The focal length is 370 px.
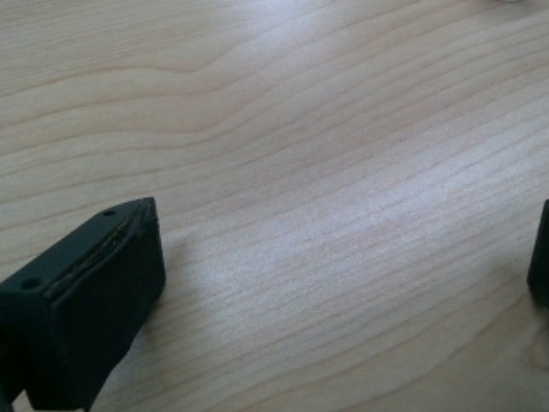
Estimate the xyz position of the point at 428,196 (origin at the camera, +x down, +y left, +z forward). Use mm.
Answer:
(-3, -43, 101)

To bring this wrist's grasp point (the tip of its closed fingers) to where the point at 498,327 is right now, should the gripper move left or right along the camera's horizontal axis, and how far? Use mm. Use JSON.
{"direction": "right", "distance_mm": 34}

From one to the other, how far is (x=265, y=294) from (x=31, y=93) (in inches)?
4.04

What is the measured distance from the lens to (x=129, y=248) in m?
0.074

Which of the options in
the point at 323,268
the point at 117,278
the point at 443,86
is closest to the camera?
the point at 117,278

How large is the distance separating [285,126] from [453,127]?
0.169 feet

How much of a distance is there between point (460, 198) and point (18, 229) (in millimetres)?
123

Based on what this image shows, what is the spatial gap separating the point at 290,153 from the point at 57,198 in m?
0.068

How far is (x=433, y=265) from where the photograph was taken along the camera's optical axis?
0.093m

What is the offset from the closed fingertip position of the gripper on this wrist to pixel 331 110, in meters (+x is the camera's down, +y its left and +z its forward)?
(-0.036, 0.002, 0.004)

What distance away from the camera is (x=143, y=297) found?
0.080 metres

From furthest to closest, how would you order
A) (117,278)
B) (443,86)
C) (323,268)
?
(443,86) > (323,268) > (117,278)

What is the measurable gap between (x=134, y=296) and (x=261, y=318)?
30 mm

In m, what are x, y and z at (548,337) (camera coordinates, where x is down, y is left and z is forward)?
(0.031, -0.065, 0.083)

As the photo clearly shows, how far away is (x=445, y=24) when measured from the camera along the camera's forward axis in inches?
5.01

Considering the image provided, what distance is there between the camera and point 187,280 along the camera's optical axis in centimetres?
9.7

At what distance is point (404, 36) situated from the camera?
4.97 inches

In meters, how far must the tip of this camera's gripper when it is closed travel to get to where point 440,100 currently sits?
0.052

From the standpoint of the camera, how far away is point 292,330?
90mm

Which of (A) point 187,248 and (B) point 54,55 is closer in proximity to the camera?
(A) point 187,248

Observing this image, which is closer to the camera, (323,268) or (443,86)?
(323,268)

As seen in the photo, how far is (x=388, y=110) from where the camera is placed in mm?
114

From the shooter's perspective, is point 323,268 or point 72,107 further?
point 72,107

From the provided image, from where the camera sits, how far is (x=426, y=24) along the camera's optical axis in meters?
0.128

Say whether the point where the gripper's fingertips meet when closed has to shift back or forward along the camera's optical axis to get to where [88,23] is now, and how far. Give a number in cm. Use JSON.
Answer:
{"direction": "forward", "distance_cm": 2.9}

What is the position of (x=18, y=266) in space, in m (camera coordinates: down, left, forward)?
(0.016, 0.067, 0.102)

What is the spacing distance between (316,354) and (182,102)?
0.086 metres
